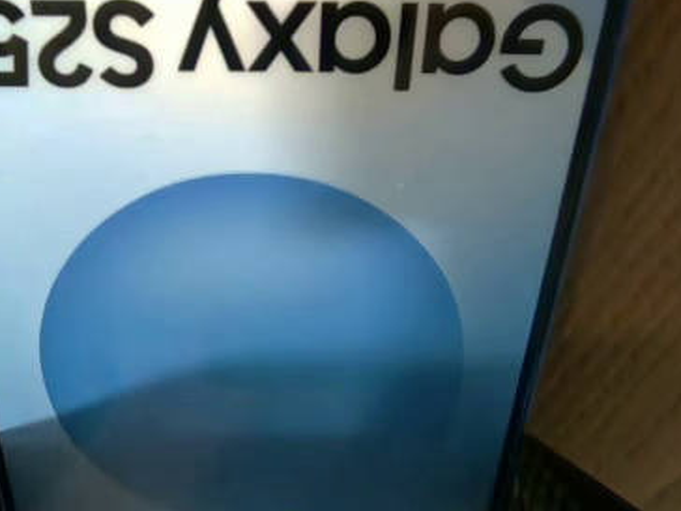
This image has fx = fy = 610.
Input: Find the real distance, not the image one, between the spot at 405,208 and the spot at 210,73. Answer in cm. Leave out the unit.
Output: 2.7
Input: How much distance separates the camera from the spot at 28,487? Answer in cm. Leave out the unit.
Output: 8.3
Input: Report the depth value at the spot at 405,208. Answer in cm. Leave out the unit.
Output: 7.3
Input: how far the spot at 464,356 from the spot at 378,352
Answer in cm. Leave out the unit.
Output: 1.2
Input: What is the Euclidean distance between the spot at 28,487 and the spot at 622,259? Answer in cm. Leave out the unit.
Output: 8.9
Input: I'd like the distance from the camera to the spot at 210,73. Answer in cm. Leave out the unit.
Output: 6.4
Input: how far away is the spot at 464,356 from the camera in this shot
Answer in cm. Leave out the unit.
Output: 8.3
